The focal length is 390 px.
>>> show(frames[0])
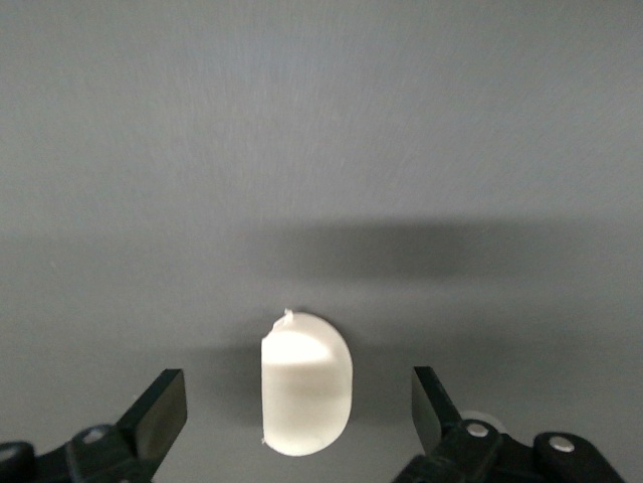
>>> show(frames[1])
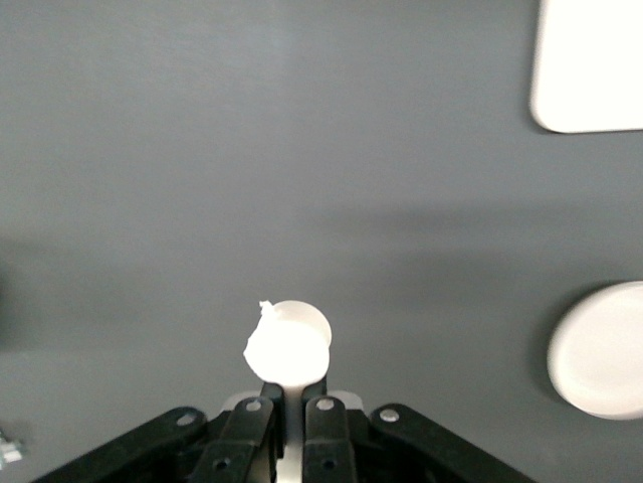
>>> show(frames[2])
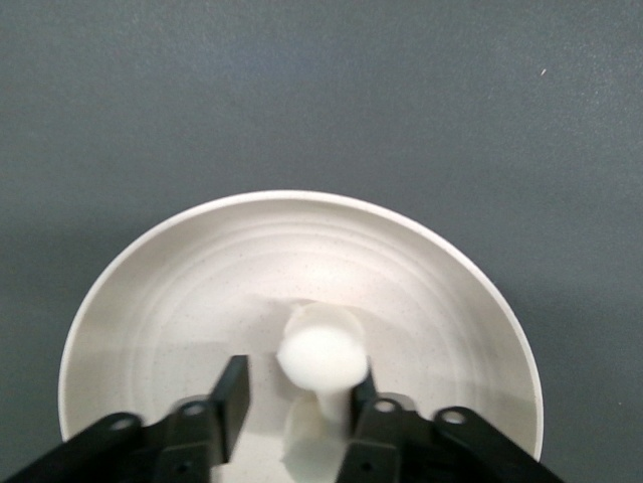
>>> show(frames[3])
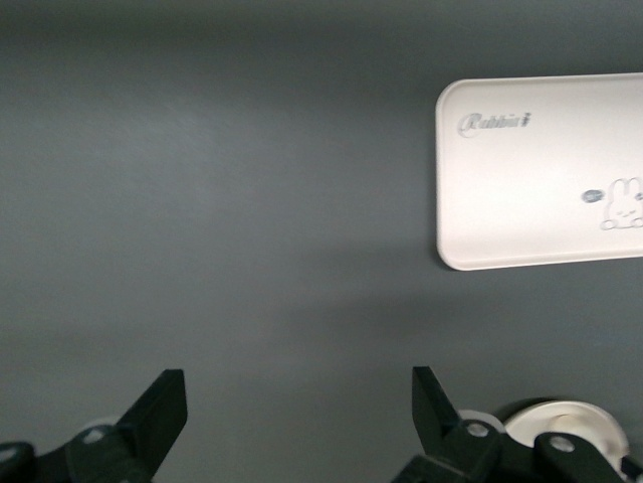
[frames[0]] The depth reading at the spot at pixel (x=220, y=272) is 8.0 inches.
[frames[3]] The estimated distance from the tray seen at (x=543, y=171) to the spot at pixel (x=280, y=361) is 15.6 inches.
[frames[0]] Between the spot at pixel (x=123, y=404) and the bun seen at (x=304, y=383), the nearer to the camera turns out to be the bun seen at (x=304, y=383).
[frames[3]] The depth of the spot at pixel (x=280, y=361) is 19.0 inches.
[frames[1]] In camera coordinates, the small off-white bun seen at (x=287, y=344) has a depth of 5.2 inches.
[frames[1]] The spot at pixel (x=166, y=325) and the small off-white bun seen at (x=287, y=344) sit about 17.1 inches from each other.
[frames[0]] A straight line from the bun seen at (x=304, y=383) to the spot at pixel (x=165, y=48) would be 6.8 inches long.
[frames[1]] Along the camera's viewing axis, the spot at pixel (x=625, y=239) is 18.6 inches out.
